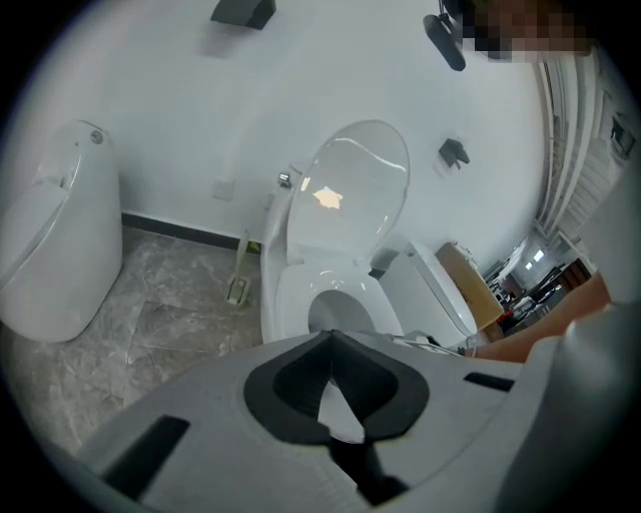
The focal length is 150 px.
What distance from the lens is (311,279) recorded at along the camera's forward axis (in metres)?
0.387

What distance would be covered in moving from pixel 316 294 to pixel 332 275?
7.7cm

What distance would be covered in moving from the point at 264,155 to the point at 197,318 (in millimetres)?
724

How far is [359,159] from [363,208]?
0.471 ft

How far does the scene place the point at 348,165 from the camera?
1.133 feet

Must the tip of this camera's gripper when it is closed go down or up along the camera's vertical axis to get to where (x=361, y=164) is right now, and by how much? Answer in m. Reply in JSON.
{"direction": "up", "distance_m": 0.293}

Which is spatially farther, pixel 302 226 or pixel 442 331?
pixel 442 331

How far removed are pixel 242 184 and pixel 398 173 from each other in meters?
0.615

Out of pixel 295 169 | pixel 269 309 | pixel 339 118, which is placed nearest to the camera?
pixel 269 309

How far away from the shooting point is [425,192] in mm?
813

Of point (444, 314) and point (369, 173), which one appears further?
point (444, 314)

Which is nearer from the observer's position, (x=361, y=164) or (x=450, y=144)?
(x=361, y=164)

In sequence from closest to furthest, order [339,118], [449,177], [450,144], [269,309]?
[269,309] → [339,118] → [450,144] → [449,177]

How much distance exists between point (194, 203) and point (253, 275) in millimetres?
472

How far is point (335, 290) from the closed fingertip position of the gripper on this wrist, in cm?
33.5

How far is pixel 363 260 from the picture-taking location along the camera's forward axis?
21.82 inches

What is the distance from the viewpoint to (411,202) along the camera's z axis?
852 mm

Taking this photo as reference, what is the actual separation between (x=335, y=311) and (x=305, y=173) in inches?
16.98

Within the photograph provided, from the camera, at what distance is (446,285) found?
0.760m

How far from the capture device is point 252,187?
1.982 ft

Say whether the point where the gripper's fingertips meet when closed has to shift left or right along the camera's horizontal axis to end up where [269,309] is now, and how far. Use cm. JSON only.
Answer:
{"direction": "left", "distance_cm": 12.7}

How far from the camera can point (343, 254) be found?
1.698 ft

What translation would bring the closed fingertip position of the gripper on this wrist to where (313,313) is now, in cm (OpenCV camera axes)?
(-5.2, 15.8, 43.4)

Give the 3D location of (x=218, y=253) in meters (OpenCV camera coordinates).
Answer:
(-0.598, -0.014, 0.745)

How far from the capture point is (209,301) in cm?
56.7

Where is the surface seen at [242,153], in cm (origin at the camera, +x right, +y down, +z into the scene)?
(-33.3, -41.4, 49.6)

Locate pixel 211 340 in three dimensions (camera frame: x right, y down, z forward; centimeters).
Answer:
(-45.2, 33.2, 47.2)
